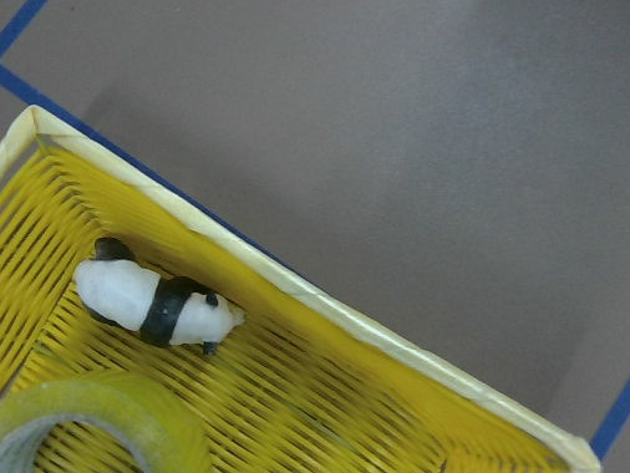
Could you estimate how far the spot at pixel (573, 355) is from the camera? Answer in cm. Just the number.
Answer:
31.2
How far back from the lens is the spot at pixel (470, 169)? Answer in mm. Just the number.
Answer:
327
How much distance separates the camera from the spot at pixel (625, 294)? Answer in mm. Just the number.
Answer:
317
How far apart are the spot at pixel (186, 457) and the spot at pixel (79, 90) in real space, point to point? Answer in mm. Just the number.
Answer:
215
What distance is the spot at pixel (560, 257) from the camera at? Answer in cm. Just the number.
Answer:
32.0
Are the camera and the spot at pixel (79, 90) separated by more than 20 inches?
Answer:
no
